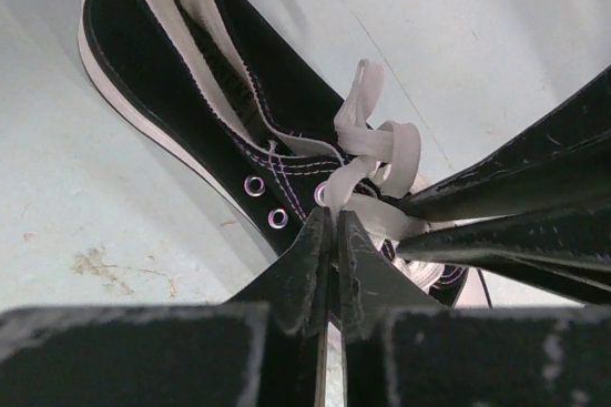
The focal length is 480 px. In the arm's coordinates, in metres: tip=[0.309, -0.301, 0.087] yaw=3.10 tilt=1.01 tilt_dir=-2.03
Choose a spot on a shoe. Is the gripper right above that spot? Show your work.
Shoe: at (193, 67)
Where the gripper would land: (290, 210)
Gap right in the image ≈ -0.038 m
Gap up in the image ≈ 0.047 m
Image right, in the arm's axes = (cos(yaw), sin(yaw)) = (cos(3.10), sin(3.10)) = (-0.999, 0.042)
Image up, in the arm's axes = (-sin(yaw), cos(yaw)) = (-0.042, -0.999)
Move = gap right * image right + gap up * image up = -0.038 * (-0.999, 0.042) + 0.047 * (-0.042, -0.999) = (0.036, -0.049) m
Goal = tip + move = (0.309, -0.301) + (0.036, -0.049) = (0.345, -0.350) m
Distance to move = sqrt(0.036^2 + (-0.049)^2) = 0.061 m
Lined up (within 0.02 m)? 0.061 >= 0.02, so no
